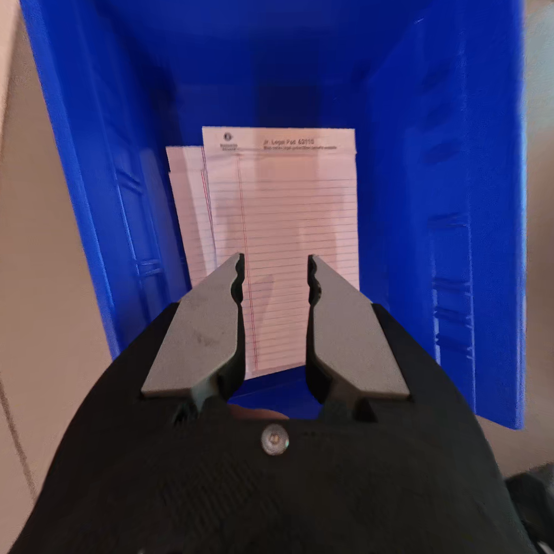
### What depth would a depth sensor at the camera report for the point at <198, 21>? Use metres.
0.135 meters

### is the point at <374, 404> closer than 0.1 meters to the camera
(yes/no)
yes

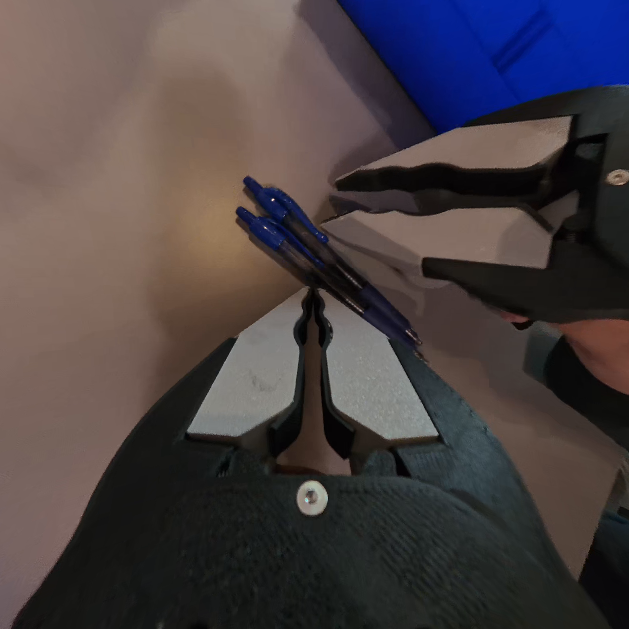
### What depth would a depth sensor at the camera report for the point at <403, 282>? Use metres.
0.177 meters

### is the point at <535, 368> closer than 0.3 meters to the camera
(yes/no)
yes

